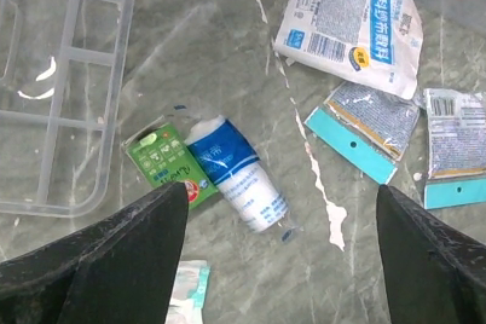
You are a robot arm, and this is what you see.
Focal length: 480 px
Would cropping away the right half of this picture keep the green packet near (160, 152) in view?
[1] no
[2] yes
Answer:
[2]
Would a person facing the camera need to reach to their right to get the green packet near (160, 152)?
[1] yes
[2] no
Answer:
[1]
